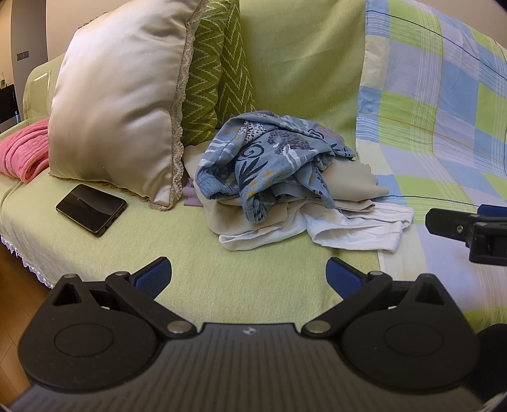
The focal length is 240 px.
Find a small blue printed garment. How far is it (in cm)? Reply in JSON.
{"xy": [263, 156], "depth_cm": 25.9}
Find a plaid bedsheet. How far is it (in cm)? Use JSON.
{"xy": [432, 132], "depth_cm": 47.6}
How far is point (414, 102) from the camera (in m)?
0.46
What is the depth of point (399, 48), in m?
0.41
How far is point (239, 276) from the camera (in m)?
0.25
